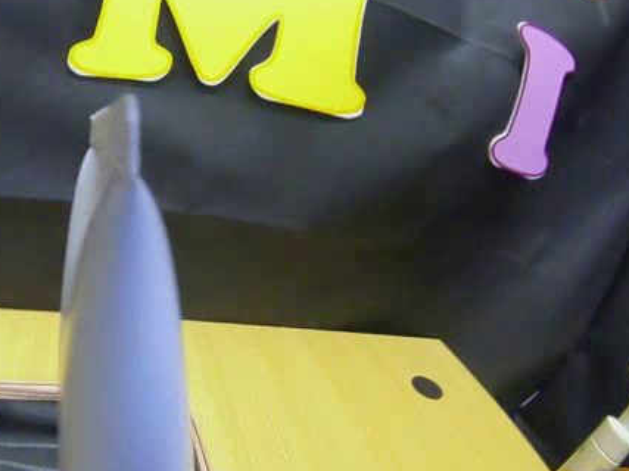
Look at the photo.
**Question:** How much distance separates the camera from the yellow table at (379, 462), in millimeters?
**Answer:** 446 millimeters

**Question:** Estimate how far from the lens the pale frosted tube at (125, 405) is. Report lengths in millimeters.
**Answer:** 85 millimeters

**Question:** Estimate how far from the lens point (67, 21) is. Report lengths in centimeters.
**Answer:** 39.5 centimeters

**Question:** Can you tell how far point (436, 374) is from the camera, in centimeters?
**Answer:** 67.3 centimeters

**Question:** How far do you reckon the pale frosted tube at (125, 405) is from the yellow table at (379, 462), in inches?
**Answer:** 17.4 inches

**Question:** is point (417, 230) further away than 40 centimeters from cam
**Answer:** yes

